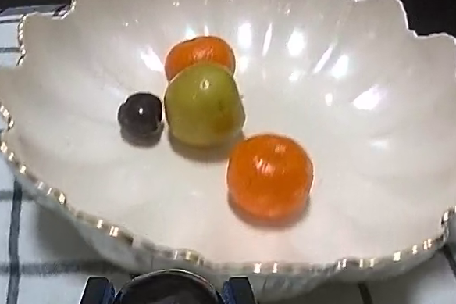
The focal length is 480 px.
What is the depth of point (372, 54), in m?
0.313
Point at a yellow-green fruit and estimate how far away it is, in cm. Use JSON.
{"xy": [204, 112], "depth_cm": 26.0}
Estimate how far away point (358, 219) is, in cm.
24.4
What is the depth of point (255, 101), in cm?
32.3
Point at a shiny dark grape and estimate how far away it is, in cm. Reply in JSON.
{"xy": [140, 115], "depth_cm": 28.0}
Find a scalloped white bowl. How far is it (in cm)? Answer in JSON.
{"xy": [387, 119], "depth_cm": 29.1}
